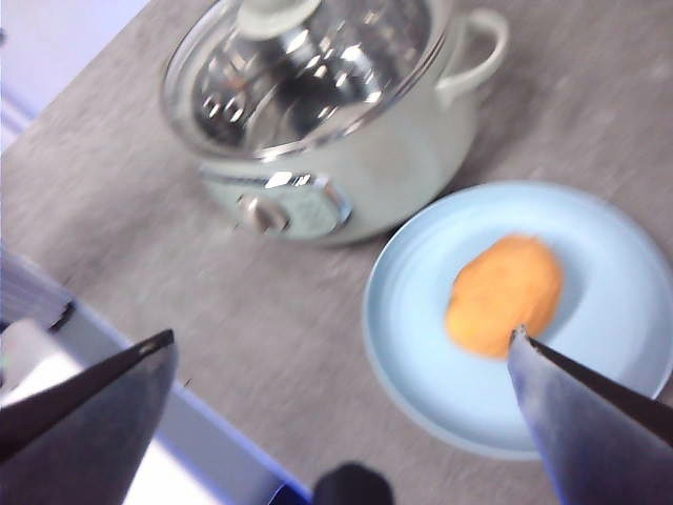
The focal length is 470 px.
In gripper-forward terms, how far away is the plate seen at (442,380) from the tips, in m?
about 0.161 meters

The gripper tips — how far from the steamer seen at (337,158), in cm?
about 20.2 centimeters

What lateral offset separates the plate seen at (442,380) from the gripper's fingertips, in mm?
69 millimeters right

